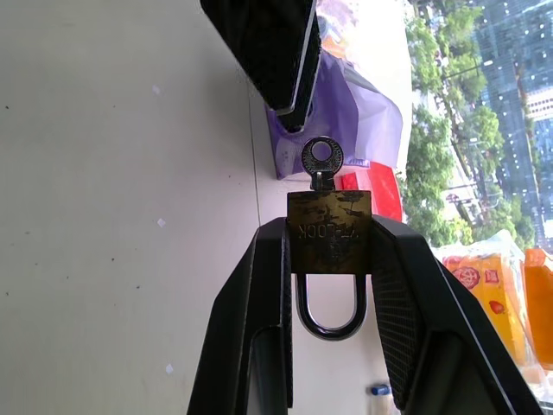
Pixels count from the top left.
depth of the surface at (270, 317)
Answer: 2.4 inches.
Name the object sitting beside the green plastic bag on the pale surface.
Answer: The bag is purple, not green; a red item is beside it.
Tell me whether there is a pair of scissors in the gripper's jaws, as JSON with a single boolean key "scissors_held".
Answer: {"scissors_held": false}
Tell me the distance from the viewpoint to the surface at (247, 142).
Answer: 12.0 inches.
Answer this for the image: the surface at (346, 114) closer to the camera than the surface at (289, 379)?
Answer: No.
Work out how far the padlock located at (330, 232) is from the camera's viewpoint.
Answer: 3.7 inches.
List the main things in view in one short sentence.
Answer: A padlock with a key in it, black gripper fingers, a purple bag, a red item, orange and yellow packages, a pale surface, and trees and buildings outside a window.
